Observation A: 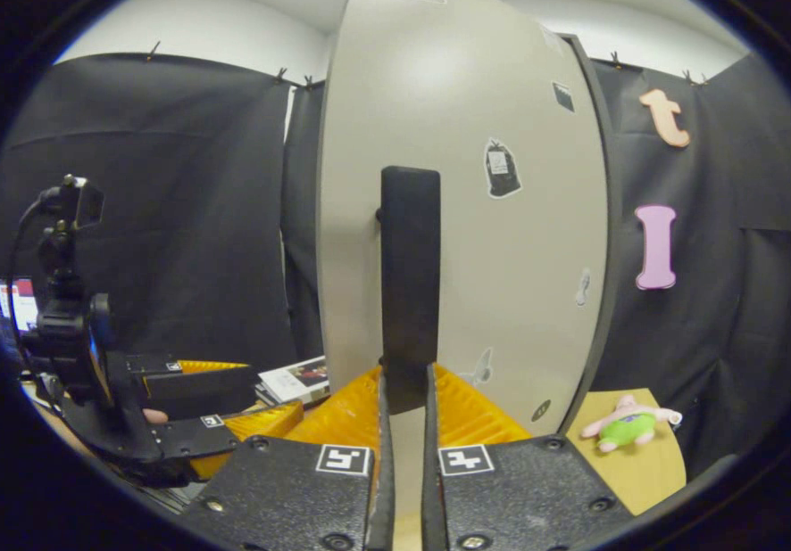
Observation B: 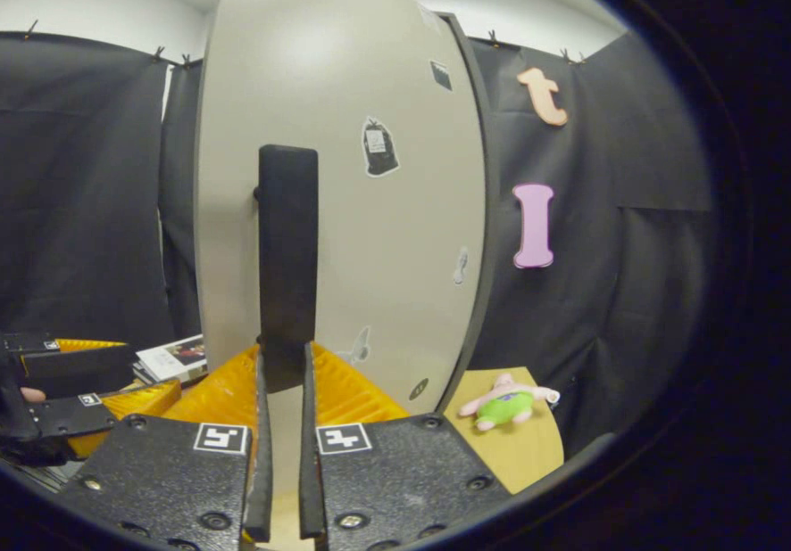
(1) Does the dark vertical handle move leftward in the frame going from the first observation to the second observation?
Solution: yes
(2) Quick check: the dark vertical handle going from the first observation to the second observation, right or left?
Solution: left
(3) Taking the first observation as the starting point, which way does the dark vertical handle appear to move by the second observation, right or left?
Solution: left
